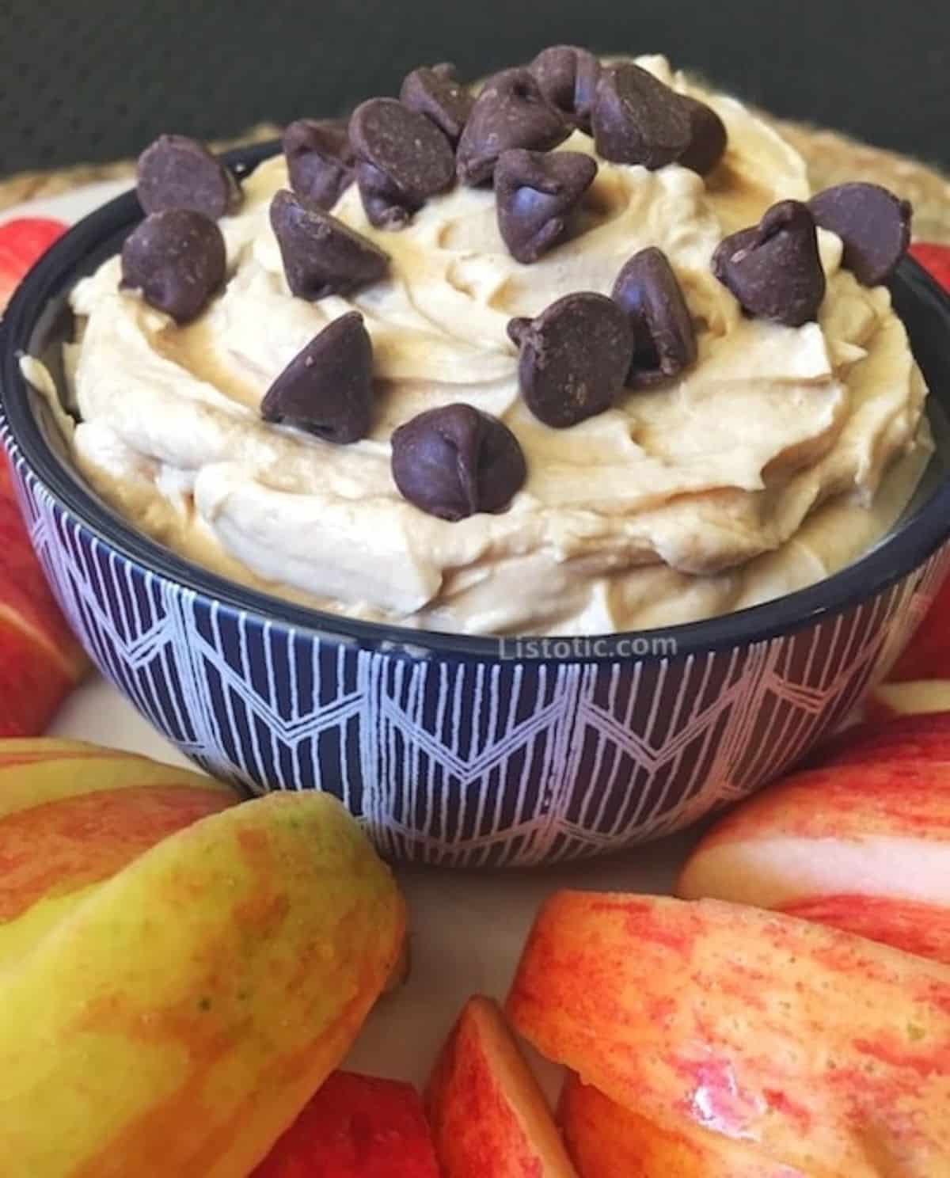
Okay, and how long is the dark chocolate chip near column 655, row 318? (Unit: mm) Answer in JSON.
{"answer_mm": 11}

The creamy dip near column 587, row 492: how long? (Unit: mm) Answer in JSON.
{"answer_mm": 69}

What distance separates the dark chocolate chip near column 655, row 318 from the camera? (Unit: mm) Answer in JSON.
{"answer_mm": 197}

